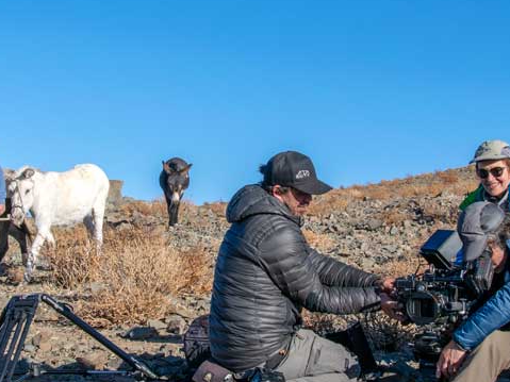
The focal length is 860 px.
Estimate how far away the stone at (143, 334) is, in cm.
877.3
